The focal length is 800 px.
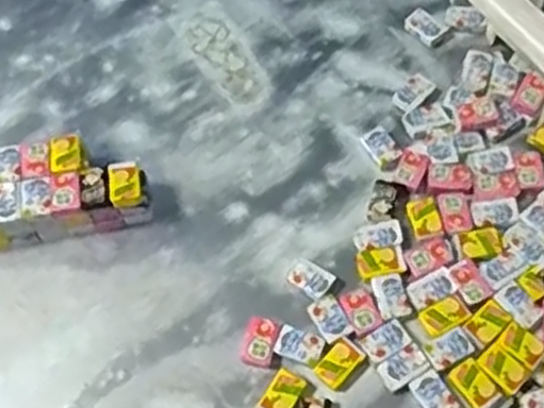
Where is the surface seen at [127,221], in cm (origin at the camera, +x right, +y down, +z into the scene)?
(-8.6, 1.1, 48.5)

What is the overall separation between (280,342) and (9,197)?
0.584ft

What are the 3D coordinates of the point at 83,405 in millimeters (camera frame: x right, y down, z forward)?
(-102, 109, 440)

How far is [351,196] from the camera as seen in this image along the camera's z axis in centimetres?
49.1

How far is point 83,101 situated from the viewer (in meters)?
0.54

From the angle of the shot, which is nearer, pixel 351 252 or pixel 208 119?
pixel 351 252

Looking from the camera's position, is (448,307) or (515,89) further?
(515,89)

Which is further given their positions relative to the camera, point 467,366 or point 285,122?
point 285,122

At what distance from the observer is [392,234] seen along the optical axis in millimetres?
469

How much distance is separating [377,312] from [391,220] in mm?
59

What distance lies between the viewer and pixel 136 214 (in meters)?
0.48

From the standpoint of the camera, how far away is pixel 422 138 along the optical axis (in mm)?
503

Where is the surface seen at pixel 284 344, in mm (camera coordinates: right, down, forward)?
(7, 78, 442)

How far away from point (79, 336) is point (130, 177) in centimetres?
9.5

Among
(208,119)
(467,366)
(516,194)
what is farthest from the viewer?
(208,119)

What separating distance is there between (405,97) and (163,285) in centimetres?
19.5

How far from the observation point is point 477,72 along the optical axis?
51.5 centimetres

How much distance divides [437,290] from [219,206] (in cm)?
14.1

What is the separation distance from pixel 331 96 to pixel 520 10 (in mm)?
131

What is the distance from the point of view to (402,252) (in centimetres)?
46.4

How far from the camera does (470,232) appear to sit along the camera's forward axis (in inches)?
18.41

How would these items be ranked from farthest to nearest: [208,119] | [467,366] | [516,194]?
[208,119], [516,194], [467,366]

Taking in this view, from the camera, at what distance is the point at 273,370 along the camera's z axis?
1.449 feet
